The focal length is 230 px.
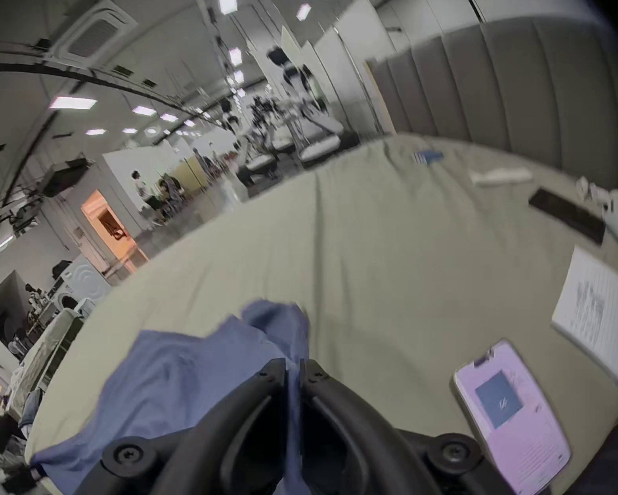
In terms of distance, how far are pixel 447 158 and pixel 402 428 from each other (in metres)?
0.623

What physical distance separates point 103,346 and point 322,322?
723 mm

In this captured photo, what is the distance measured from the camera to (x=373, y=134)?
3178mm

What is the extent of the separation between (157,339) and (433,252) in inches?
21.21

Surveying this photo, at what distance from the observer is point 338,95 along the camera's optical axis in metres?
3.467

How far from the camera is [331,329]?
265mm

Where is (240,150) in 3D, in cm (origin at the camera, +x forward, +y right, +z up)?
(358.9, -115.3, 170.8)

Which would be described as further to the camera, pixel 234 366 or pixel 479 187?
pixel 479 187

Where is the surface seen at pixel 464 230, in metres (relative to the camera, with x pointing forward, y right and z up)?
(0.304, 0.244, 0.032)

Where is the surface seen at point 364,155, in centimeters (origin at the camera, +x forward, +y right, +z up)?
(83.6, 22.2, 36.5)

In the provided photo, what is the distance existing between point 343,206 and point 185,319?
1.434ft

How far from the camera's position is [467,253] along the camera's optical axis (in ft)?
0.878

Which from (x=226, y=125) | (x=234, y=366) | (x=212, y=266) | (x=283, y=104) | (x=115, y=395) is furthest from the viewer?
(x=226, y=125)

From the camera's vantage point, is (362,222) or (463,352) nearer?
(463,352)

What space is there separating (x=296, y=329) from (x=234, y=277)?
0.249 meters

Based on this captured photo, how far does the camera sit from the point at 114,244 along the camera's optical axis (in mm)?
5833

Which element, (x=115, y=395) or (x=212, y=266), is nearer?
(x=115, y=395)

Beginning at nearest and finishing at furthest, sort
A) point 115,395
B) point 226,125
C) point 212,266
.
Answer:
point 115,395 < point 212,266 < point 226,125

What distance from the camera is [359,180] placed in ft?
2.057

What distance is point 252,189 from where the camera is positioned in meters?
3.699

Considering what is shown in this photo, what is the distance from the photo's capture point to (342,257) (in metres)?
0.374

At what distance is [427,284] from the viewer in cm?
26.1

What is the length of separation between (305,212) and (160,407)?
52.9 centimetres
